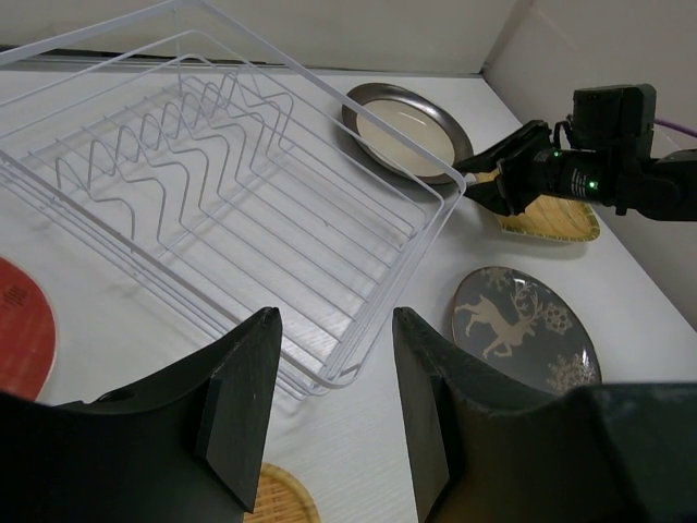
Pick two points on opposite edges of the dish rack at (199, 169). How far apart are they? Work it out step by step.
Actual size ≈ 45.9 cm
Edges: (28, 45), (395, 298)
Apparent size = √((395 - 28)² + (298 - 45)²) = 446 px
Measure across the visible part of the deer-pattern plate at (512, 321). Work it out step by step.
Actual size ≈ 20.8 cm
Edges: (458, 290), (599, 371)
Apparent size = √((599 - 458)² + (371 - 290)²) = 163 px
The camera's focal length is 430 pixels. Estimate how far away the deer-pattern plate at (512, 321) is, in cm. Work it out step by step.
Depth = focal length · actual size / apparent size = 430 · 20.8 / 163 = 54.9 cm
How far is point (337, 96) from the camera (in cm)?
50.6
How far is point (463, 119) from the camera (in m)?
0.799
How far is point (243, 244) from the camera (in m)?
0.478
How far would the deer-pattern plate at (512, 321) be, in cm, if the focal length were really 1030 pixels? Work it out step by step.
Depth = focal length · actual size / apparent size = 1030 · 20.8 / 163 = 131.4 cm
